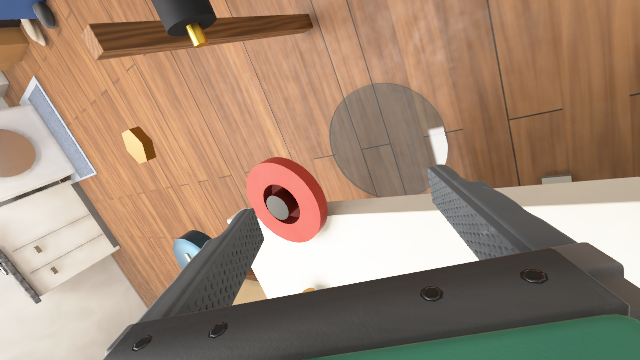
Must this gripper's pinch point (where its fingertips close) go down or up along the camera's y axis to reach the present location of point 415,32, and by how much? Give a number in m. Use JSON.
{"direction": "up", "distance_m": 0.482}

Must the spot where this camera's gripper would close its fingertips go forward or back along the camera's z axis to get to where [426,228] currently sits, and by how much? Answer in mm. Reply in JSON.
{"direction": "forward", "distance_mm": 118}

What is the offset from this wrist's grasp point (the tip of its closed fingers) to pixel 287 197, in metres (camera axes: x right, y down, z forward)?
(-0.055, 0.006, 0.185)

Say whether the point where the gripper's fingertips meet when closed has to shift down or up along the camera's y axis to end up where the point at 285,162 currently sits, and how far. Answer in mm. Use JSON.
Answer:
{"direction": "up", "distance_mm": 37}

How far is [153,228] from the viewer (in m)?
2.839

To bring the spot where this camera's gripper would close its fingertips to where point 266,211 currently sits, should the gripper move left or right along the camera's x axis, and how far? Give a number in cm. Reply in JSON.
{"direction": "left", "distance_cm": 8.8}

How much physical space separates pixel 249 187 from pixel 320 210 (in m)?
0.112

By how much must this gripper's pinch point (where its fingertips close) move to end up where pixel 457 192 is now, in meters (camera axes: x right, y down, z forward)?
(0.049, -0.010, -0.053)

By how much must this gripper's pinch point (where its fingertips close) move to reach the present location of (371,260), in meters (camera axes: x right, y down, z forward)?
(0.051, 0.085, 0.181)

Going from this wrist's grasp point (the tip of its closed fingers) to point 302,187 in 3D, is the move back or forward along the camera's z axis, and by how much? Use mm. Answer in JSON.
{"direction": "forward", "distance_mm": 161}

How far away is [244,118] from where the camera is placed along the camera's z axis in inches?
58.82

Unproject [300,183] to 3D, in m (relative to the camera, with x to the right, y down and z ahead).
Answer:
(-0.023, 0.004, 0.344)

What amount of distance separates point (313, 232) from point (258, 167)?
4.28 inches

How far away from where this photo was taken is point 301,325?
2.53 inches

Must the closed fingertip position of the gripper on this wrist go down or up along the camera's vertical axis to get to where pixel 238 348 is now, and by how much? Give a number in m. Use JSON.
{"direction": "down", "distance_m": 0.020}

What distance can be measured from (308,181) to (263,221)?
0.116 m

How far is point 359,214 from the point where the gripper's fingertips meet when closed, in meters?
0.163

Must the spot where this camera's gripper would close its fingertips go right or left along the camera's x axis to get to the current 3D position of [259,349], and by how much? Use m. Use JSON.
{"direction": "left", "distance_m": 0.026}

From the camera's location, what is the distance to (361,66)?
1058 millimetres

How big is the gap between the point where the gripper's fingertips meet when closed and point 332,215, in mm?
185
